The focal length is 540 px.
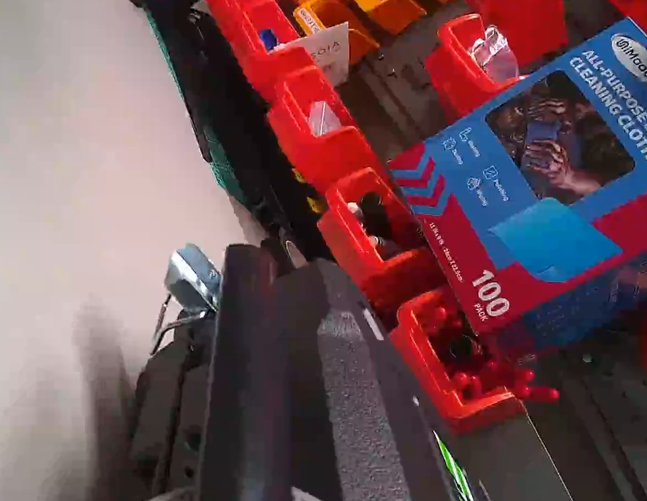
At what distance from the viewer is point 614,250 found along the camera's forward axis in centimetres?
40.0

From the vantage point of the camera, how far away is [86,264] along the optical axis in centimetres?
27.0

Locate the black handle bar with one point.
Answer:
[240,419]

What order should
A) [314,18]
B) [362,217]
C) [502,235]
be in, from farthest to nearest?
[314,18] → [362,217] → [502,235]

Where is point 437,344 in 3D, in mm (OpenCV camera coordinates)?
(95, 75, 445)

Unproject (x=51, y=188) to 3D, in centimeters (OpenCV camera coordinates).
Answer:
(-14.7, -3.8, 28.0)

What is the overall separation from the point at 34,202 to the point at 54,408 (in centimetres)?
11.8

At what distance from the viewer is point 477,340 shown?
429 mm

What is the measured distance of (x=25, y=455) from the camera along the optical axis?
162 millimetres

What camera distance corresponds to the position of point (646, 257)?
1.316 feet

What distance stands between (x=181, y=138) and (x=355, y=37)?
31.7 cm

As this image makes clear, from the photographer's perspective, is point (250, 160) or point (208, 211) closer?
point (208, 211)

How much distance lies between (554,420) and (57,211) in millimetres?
502

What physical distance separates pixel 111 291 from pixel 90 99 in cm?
20.0

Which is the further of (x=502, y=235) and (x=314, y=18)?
(x=314, y=18)

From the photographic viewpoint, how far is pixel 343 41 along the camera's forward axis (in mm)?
688

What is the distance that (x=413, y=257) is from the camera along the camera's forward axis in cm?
47.2

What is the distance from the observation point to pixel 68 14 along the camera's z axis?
469 mm
